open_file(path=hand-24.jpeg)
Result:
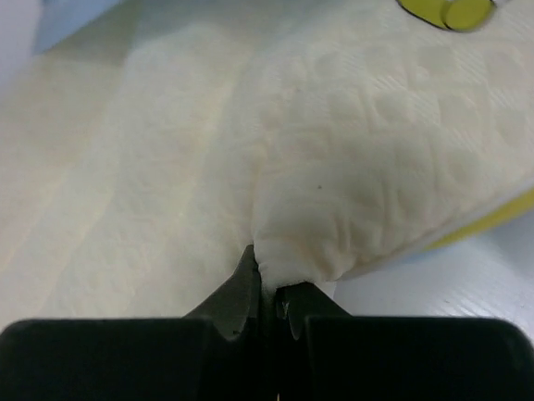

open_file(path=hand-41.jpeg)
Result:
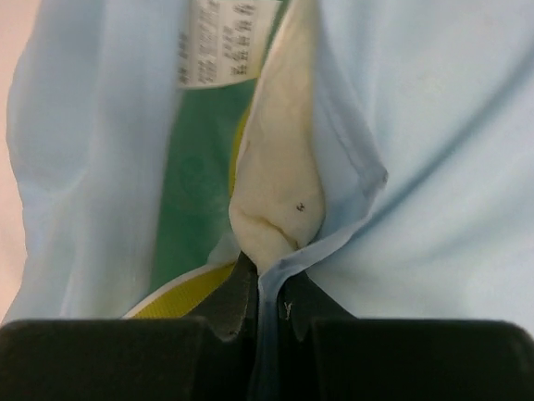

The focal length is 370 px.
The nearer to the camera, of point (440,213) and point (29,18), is point (440,213).
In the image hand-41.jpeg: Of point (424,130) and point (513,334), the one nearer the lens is point (513,334).
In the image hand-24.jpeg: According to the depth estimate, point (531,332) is 186 millimeters from the camera.
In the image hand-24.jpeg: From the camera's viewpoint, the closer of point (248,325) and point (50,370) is point (50,370).
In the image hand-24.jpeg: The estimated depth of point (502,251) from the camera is 199 millimeters.
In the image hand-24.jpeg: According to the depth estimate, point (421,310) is 203 millimeters from the camera.
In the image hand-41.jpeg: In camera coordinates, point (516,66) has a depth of 172 millimeters.
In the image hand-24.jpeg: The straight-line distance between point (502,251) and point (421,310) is 56 millimeters.
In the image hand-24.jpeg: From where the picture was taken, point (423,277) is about 208 millimeters away.
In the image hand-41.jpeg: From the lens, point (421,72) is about 177 millimeters away.
